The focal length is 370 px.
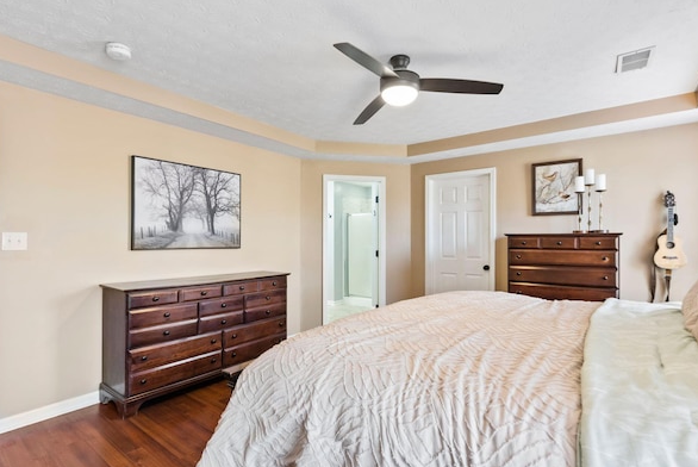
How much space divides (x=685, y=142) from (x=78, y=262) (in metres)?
5.15

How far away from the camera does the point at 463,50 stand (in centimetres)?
233

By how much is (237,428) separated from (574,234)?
3285 millimetres

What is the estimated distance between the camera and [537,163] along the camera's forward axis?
406cm

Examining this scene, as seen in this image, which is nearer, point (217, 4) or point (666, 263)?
point (217, 4)

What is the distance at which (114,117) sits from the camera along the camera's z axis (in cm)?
293

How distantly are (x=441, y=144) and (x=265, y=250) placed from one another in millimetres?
2390

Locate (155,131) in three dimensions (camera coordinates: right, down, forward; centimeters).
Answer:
(-166, -87, 319)

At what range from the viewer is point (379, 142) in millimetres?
4470

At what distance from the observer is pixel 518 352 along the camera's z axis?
140cm

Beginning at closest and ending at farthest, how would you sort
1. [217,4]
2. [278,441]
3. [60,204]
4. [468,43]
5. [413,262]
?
[278,441] → [217,4] → [468,43] → [60,204] → [413,262]

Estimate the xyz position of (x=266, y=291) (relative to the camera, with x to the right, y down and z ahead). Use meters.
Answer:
(-0.78, 0.55, 3.54)

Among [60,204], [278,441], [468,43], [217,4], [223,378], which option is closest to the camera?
[278,441]

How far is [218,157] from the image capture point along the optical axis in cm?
372

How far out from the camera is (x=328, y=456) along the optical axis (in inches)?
46.4

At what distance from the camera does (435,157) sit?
4667 millimetres

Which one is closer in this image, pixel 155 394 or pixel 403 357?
pixel 403 357

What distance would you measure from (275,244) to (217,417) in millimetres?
2143

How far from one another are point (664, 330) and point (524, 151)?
301 centimetres

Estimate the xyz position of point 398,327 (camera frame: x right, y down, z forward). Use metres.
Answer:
(0.24, 0.45, 1.80)

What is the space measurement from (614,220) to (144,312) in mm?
4230

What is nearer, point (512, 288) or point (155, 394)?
point (155, 394)

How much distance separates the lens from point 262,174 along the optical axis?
420cm
